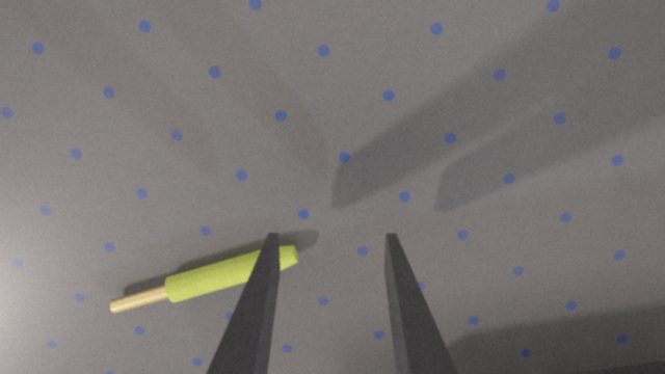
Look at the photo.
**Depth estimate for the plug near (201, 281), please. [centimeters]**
~15.3 cm

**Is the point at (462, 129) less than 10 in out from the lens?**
Yes

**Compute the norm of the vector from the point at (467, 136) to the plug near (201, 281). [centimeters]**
~7.9 cm

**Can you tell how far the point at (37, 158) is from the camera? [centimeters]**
~14.9 cm

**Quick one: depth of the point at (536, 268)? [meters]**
~0.157 m

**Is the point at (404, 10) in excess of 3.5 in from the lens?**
Yes

